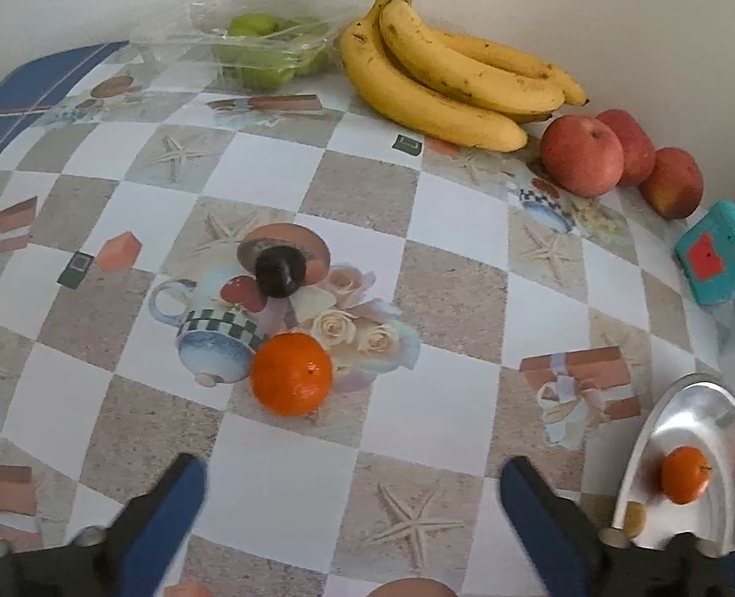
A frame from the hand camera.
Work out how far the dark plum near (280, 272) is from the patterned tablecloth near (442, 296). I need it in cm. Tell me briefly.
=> The dark plum near (280, 272) and the patterned tablecloth near (442, 296) are 9.0 cm apart.
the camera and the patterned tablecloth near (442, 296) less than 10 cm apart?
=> no
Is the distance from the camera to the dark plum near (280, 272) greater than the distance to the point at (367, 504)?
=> yes
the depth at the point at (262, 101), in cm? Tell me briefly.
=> The point at (262, 101) is at a depth of 28.0 cm.
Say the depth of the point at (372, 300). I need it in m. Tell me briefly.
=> The distance from the camera to the point at (372, 300) is 0.207 m.
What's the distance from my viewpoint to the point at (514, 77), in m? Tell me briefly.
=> The point at (514, 77) appears at a camera distance of 0.247 m.
